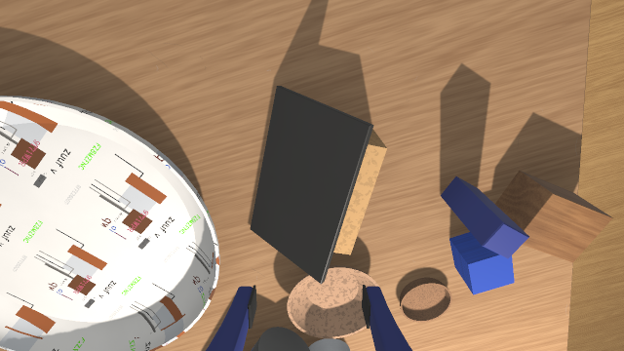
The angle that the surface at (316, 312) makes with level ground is 43°.
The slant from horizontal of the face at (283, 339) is 90°.
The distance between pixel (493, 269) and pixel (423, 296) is 8.1cm.
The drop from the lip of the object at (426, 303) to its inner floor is 0.8cm.
